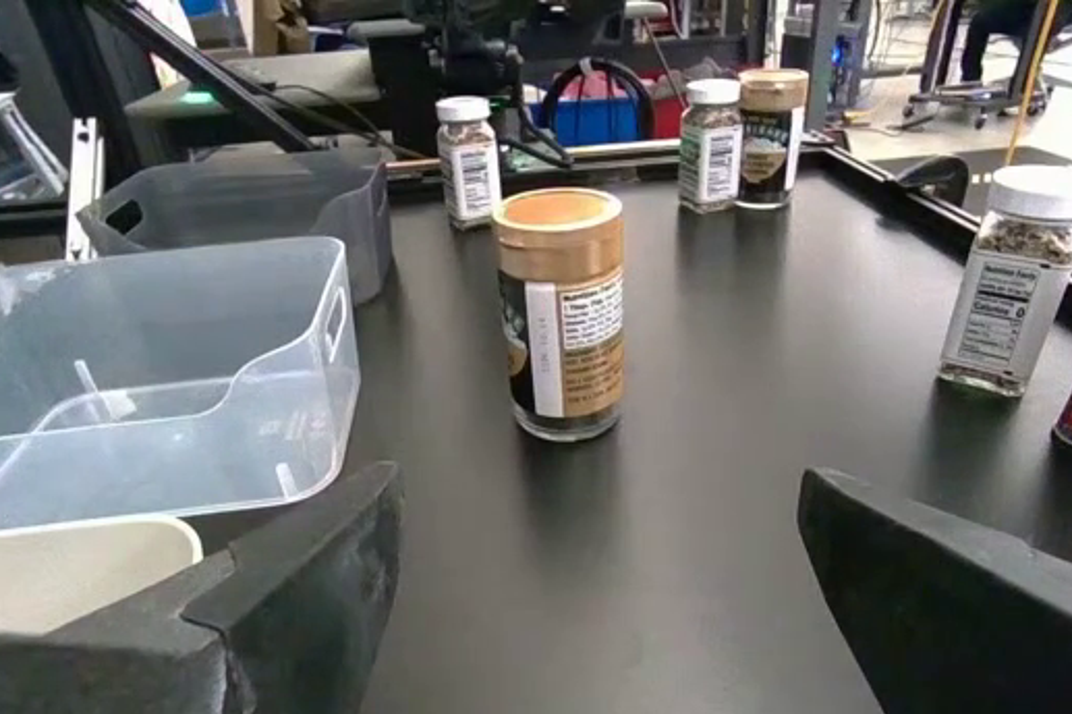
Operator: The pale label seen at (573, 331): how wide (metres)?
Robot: Best guess: 0.053 m.
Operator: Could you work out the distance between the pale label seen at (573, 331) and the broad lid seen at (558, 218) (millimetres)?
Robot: It's about 50 mm.
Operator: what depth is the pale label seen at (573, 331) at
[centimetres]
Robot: It's roughly 30.6 cm from the lens.
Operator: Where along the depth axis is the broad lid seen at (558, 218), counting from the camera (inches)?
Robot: Around 11.5 in.
